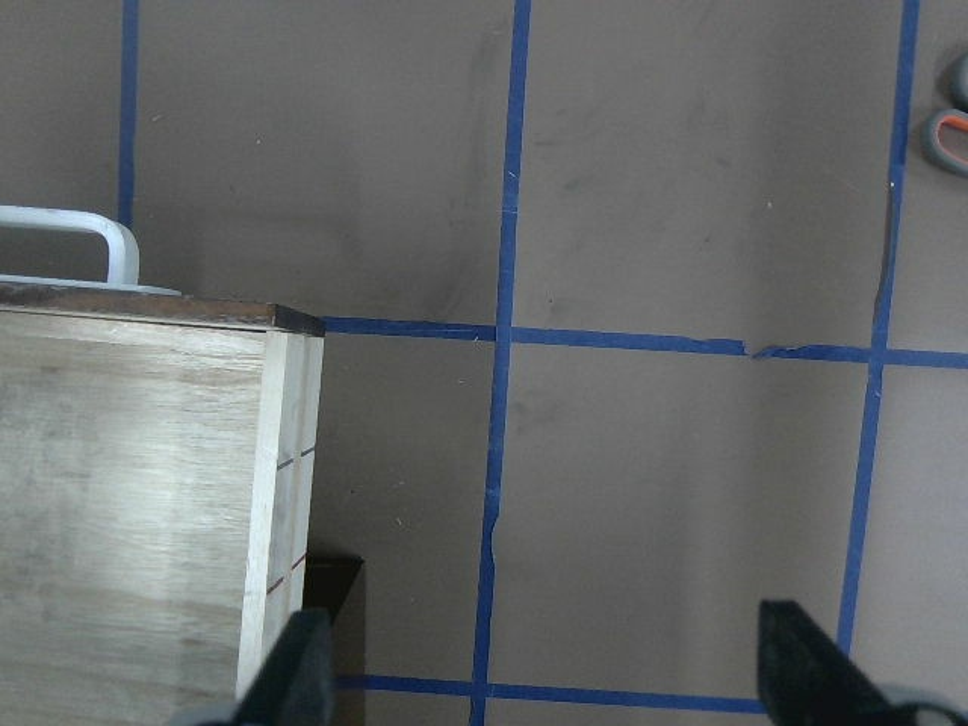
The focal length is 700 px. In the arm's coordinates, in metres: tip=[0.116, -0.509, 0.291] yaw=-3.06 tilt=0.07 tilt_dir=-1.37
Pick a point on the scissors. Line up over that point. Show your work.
Scissors: pixel (932, 132)
Going straight down, the gripper lands at: (514, 440)
Error right in the picture ≈ 0.256 m
Error up in the picture ≈ 0.185 m
Picture right, in the arm's axes = (cos(yaw), sin(yaw)) = (cos(-3.06), sin(-3.06)) = (-0.997, -0.082)
Picture up, in the arm's axes = (-sin(yaw), cos(yaw)) = (0.082, -0.997)
Move = error right × picture right + error up × picture up = 0.256 × (-0.997, -0.082) + 0.185 × (0.082, -0.997) = (-0.240, -0.205) m
New position = tip + move = (0.116, -0.509) + (-0.240, -0.205) = (-0.124, -0.714) m
Length of the move = √((-0.240)² + (-0.205)²) = 0.316 m
Lined up to begin with (within 0.02 m)? 0.316 ≥ 0.02, so no
